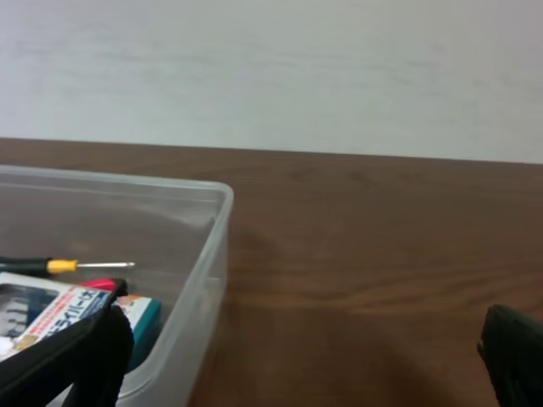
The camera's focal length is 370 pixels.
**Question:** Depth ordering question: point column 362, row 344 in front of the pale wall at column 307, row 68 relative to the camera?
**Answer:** yes

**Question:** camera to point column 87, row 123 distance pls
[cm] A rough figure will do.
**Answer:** 62 cm

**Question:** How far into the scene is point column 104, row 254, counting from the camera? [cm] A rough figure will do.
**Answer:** 35 cm

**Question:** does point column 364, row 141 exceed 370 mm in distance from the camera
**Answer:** yes

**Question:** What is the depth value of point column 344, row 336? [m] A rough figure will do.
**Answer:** 0.30 m

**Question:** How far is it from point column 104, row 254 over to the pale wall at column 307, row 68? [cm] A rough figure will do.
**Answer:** 38 cm

